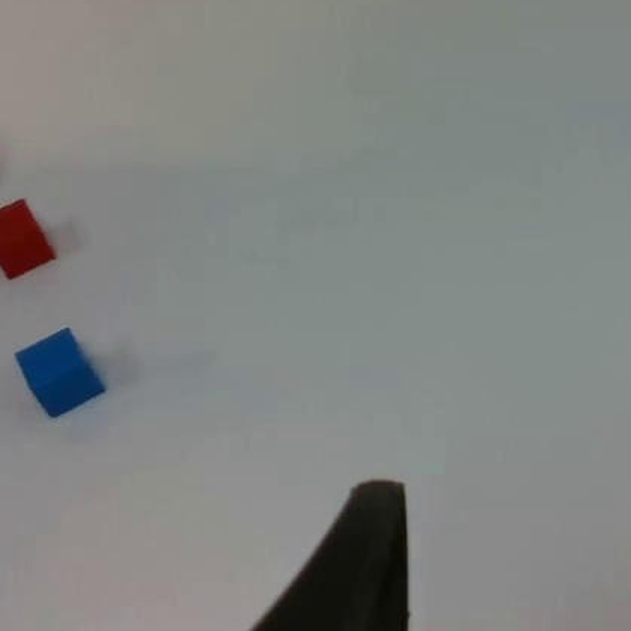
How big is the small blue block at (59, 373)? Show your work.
Real size ≈ 3.7 cm
Edge pixels: (41, 340), (77, 405)
Apparent size = sqrt((77 - 41)^2 + (405 - 340)^2) = 74 px
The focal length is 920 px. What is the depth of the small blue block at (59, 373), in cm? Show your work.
Distance from the camera = focal length * real size / apparent size = 920 * 3.7 / 74 = 46.0 cm
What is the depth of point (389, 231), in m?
0.54
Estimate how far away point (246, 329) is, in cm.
49.9
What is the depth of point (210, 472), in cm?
44.2
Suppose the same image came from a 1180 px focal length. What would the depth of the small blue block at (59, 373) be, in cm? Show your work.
Distance from the camera = focal length * real size / apparent size = 1180 * 3.7 / 74 = 59.0 cm
